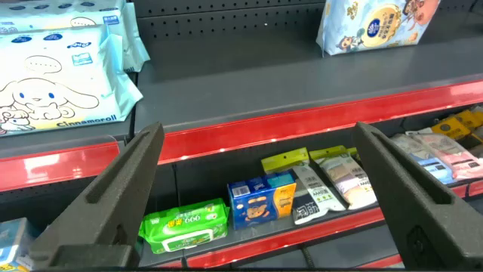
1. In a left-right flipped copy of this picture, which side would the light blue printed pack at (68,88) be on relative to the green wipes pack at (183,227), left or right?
right
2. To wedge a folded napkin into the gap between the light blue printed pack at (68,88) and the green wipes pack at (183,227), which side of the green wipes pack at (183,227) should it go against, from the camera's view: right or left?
left
